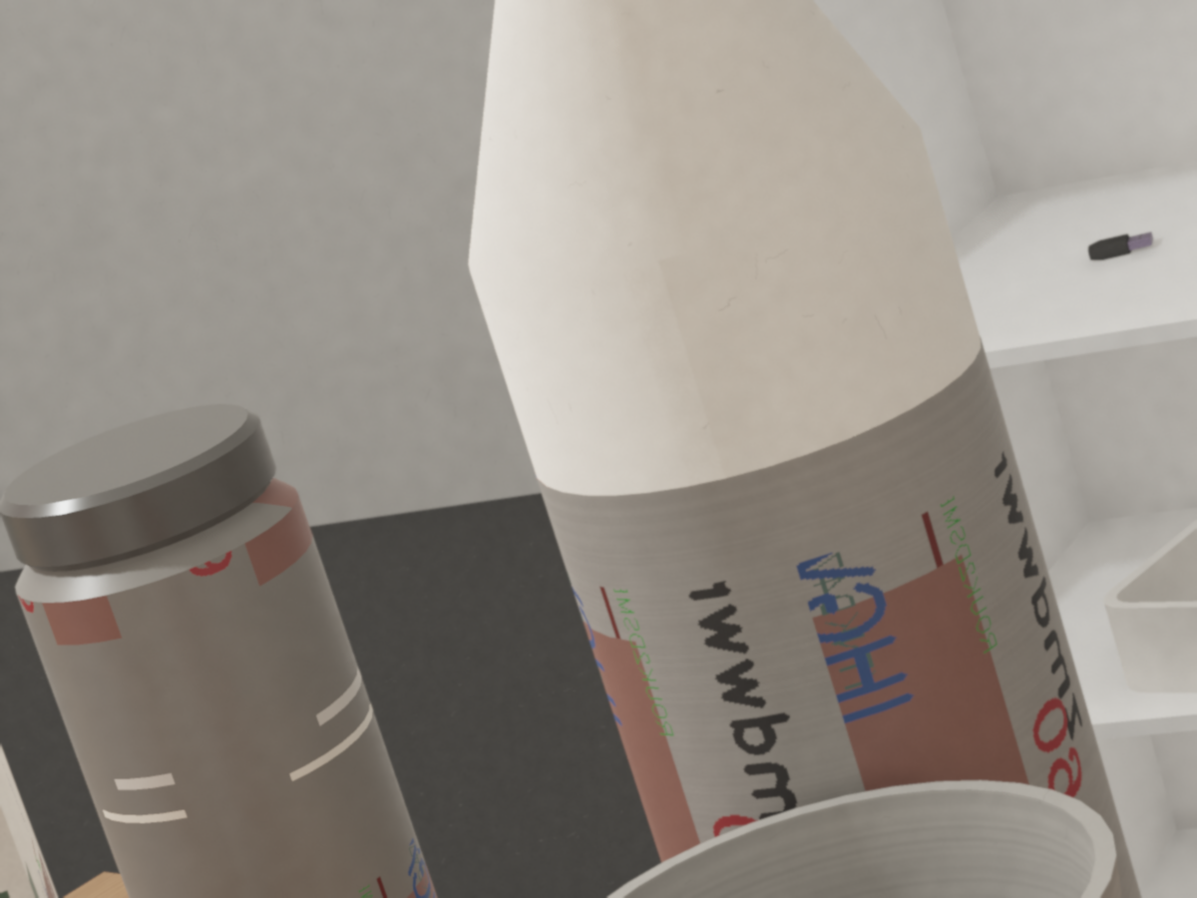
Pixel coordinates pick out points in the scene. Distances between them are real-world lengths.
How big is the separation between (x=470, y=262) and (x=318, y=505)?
9.596 feet

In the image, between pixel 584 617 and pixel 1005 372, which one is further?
pixel 1005 372

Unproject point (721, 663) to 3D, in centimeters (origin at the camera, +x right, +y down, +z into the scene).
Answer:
(1.9, 3.4, 57.3)

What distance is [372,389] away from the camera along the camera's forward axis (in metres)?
3.421

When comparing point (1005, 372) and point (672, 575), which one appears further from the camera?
point (1005, 372)

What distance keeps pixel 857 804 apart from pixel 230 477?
0.222 metres

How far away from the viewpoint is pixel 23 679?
3.314 metres

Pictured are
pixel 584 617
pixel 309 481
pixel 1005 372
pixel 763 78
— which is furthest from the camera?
pixel 309 481

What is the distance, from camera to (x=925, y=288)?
57.0cm

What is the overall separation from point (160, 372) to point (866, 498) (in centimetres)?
299.6

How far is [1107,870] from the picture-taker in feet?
1.694

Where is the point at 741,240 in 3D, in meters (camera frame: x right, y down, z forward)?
(0.022, -0.031, 0.552)

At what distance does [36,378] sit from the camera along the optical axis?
3593 millimetres

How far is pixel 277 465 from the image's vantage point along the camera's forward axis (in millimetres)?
3503

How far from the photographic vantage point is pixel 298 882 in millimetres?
763

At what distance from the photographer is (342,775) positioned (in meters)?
0.767

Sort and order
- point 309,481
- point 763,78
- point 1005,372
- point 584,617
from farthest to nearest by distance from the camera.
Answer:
1. point 309,481
2. point 1005,372
3. point 584,617
4. point 763,78

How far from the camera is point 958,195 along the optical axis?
6.787ft

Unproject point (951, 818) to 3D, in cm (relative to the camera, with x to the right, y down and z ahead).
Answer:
(5.4, 5.7, 56.3)

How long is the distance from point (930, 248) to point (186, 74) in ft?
9.369

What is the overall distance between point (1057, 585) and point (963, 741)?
151.9cm

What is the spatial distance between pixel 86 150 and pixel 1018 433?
5.146 ft
